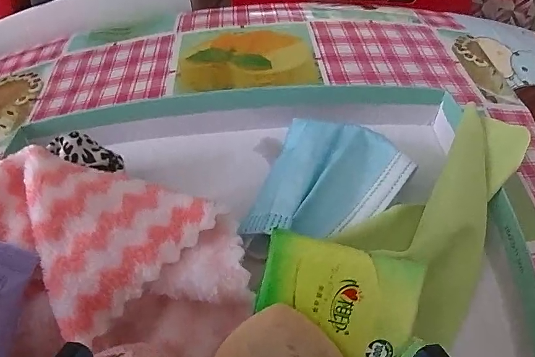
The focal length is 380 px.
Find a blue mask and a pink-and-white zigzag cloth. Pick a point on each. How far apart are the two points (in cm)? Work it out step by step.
Blue mask: pixel (329, 181), depth ≈ 18.3 cm
Pink-and-white zigzag cloth: pixel (112, 230), depth ≈ 14.2 cm
Difference in the image plane ≈ 9.6 cm
Depth difference = 18.3 - 14.2 = 4.1 cm
Total distance = sqrt(difference in the image plane^2 + depth difference^2) = sqrt(9.6^2 + 4.1^2) = 10.4 cm
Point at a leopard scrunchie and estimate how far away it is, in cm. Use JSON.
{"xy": [85, 153], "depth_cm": 19.1}
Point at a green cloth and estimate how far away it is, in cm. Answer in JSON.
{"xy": [459, 193], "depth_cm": 16.6}
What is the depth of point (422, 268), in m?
0.14
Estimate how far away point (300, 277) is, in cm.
14.2
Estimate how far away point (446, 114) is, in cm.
21.5
